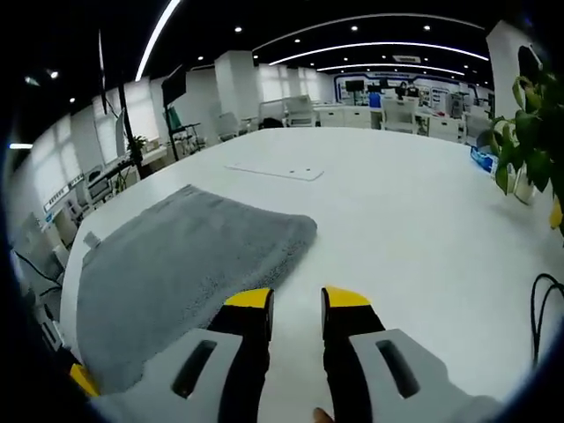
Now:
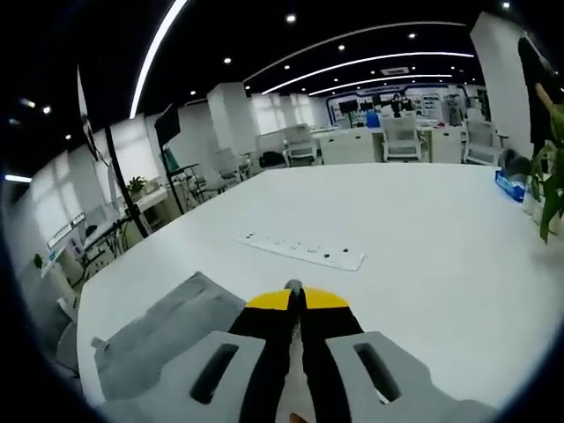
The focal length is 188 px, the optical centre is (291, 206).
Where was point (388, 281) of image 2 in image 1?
[336, 183]
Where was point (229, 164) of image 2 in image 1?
[230, 128]
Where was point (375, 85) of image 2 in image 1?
[385, 70]
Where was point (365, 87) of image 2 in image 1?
[375, 70]
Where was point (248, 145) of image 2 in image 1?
[250, 112]
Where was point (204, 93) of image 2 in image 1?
[212, 60]
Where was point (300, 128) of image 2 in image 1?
[303, 100]
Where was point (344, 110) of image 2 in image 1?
[350, 89]
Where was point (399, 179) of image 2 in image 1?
[375, 137]
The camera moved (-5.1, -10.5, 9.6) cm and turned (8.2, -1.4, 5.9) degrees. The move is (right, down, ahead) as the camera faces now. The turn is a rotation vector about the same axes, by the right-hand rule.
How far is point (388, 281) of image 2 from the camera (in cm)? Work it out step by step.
Same point in image 1: (336, 183)
Lens distortion: too large to triangulate
Depth by eye ≈ 21.8 cm
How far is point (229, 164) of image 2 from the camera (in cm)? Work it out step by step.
Same point in image 1: (230, 128)
Lens distortion: too large to triangulate
Depth by eye ≈ 339.0 cm
